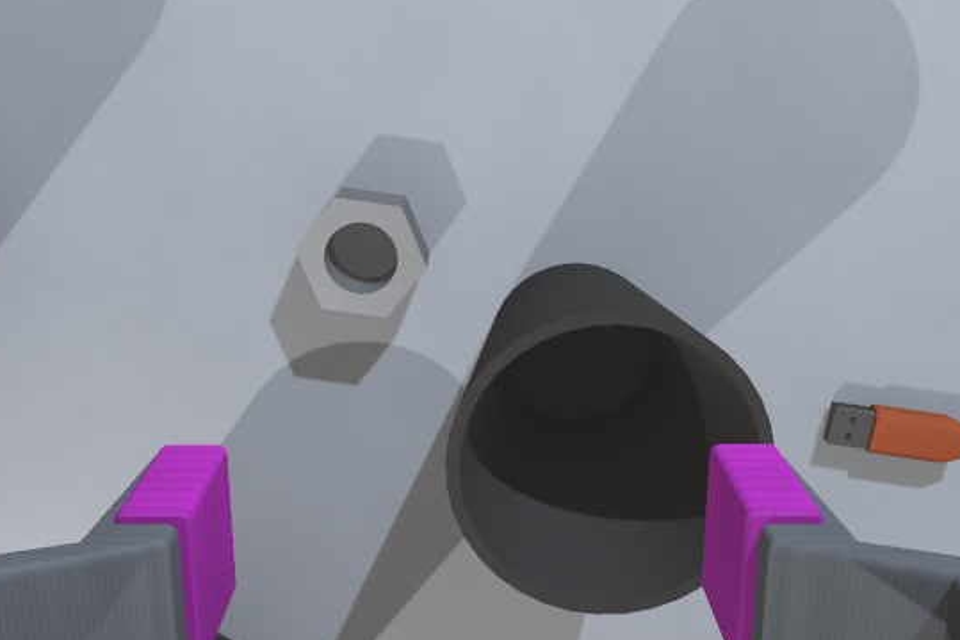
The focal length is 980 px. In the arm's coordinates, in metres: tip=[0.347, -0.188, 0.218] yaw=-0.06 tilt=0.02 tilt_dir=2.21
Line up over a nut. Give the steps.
Nut: at (351, 286)
Going straight down, the gripper lands at: (474, 242)
Offset right in the image: about -0.034 m
Offset up in the image: about -0.010 m
Image right, in the arm's axes = (cos(yaw), sin(yaw)) = (cos(-0.06), sin(-0.06)) = (0.998, -0.060)
Image up, in the arm's axes = (-sin(yaw), cos(yaw)) = (0.060, 0.998)
Move = offset right * image right + offset up * image up = -0.034 * (0.998, -0.060) + (-0.010) * (0.060, 0.998) = (-0.035, -0.008) m
Target = tip + move = (0.347, -0.188) + (-0.035, -0.008) = (0.312, -0.196) m
Distance to move = sqrt((-0.035)^2 + (-0.008)^2) = 0.036 m
Lined up before moving (within 0.02 m)? 0.036 >= 0.02, so no
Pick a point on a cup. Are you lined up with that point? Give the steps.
Cup: at (593, 443)
Going straight down, the gripper lands at: (474, 242)
Offset right in the image: about 0.034 m
Offset up in the image: about -0.054 m
Image right, in the arm's axes = (cos(yaw), sin(yaw)) = (cos(-0.06), sin(-0.06)) = (0.998, -0.060)
Image up, in the arm's axes = (-sin(yaw), cos(yaw)) = (0.060, 0.998)
Move = offset right * image right + offset up * image up = 0.034 * (0.998, -0.060) + (-0.054) * (0.060, 0.998) = (0.031, -0.056) m
Target = tip + move = (0.347, -0.188) + (0.031, -0.056) = (0.378, -0.244) m
Distance to move = sqrt(0.031^2 + (-0.056)^2) = 0.064 m
Lined up (within 0.02 m)? 0.064 >= 0.02, so no
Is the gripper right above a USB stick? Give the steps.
USB stick: at (896, 432)
Going straight down, the gripper lands at: (474, 242)
Offset right in the image: about 0.125 m
Offset up in the image: about -0.055 m
Image right, in the arm's axes = (cos(yaw), sin(yaw)) = (cos(-0.06), sin(-0.06)) = (0.998, -0.060)
Image up, in the arm's axes = (-sin(yaw), cos(yaw)) = (0.060, 0.998)
Move = offset right * image right + offset up * image up = 0.125 * (0.998, -0.060) + (-0.055) * (0.060, 0.998) = (0.121, -0.062) m
Target = tip + move = (0.347, -0.188) + (0.121, -0.062) = (0.468, -0.250) m
Distance to move = sqrt(0.121^2 + (-0.062)^2) = 0.136 m
Lined up (within 0.02 m)? 0.136 >= 0.02, so no
